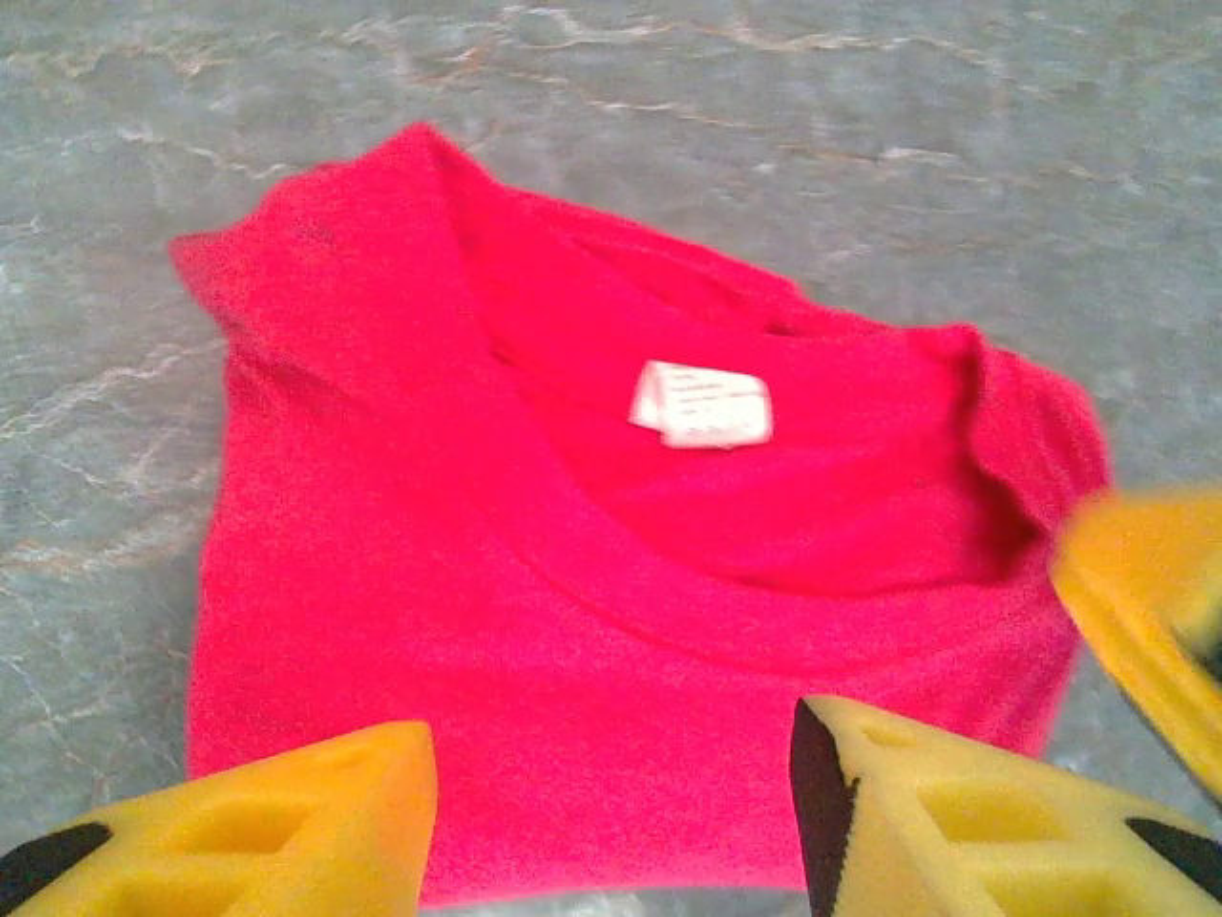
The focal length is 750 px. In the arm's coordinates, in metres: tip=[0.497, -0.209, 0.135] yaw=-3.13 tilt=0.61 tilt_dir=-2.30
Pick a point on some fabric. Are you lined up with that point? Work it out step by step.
Fabric: pixel (573, 633)
Where the gripper would land if lowered straight down: (466, 619)
Offset right in the image ≈ 0.024 m
Offset up in the image ≈ -0.005 m
Image right, in the arm's axes = (cos(yaw), sin(yaw)) = (cos(-3.13), sin(-3.13)) = (-1.000, -0.012)
Image up, in the arm's axes = (-sin(yaw), cos(yaw)) = (0.012, -1.000)
Move = offset right × image right + offset up × image up = 0.024 × (-1.000, -0.012) + (-0.005) × (0.012, -1.000) = (-0.024, 0.005) m
New position = tip + move = (0.497, -0.209) + (-0.024, 0.005) = (0.473, -0.204) m
Length of the move = √((-0.024)² + 0.005²) = 0.025 m
Lined up (within 0.02 m)? 0.025 ≥ 0.02, so no
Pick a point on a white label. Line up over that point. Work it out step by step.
White label: pixel (703, 405)
Where the gripper would land if lowered straight down: (466, 619)
Offset right in the image ≈ 0.054 m
Offset up in the image ≈ 0.045 m
Image right, in the arm's axes = (cos(yaw), sin(yaw)) = (cos(-3.13), sin(-3.13)) = (-1.000, -0.012)
Image up, in the arm's axes = (-sin(yaw), cos(yaw)) = (0.012, -1.000)
Move = offset right × image right + offset up × image up = 0.054 × (-1.000, -0.012) + 0.045 × (0.012, -1.000) = (-0.053, -0.046) m
New position = tip + move = (0.497, -0.209) + (-0.053, -0.046) = (0.444, -0.255) m
Length of the move = √((-0.053)² + (-0.046)²) = 0.070 m
Lined up before the move (within 0.02 m)? 0.070 ≥ 0.02, so no
